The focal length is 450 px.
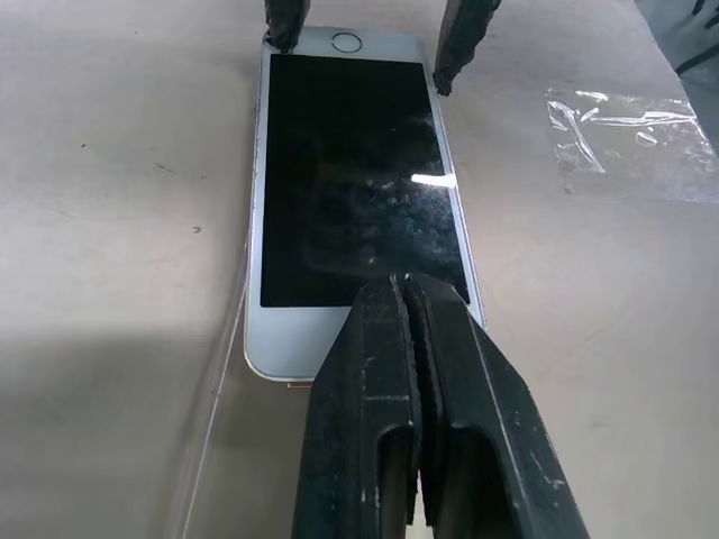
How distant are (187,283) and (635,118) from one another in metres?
0.17

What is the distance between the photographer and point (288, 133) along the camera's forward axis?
131 millimetres

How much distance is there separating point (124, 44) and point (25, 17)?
3.4 cm

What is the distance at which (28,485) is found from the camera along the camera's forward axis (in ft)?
0.28

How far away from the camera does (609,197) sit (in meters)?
0.15

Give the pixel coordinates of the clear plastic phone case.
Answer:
(193, 458)

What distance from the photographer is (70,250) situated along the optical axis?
4.29 inches

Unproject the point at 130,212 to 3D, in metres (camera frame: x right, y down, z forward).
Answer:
(-0.061, -0.015, 0.117)

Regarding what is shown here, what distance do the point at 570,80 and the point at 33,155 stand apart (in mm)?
188

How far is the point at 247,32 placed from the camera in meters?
0.16

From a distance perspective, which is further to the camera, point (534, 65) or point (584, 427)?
point (534, 65)

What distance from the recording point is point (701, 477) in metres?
0.10

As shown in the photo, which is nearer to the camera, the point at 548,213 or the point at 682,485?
the point at 682,485

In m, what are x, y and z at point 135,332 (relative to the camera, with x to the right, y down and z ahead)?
(-0.051, 0.014, 0.101)

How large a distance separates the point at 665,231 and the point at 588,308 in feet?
0.15

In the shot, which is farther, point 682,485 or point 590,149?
point 590,149

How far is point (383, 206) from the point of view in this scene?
122 mm

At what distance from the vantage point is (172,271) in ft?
0.36
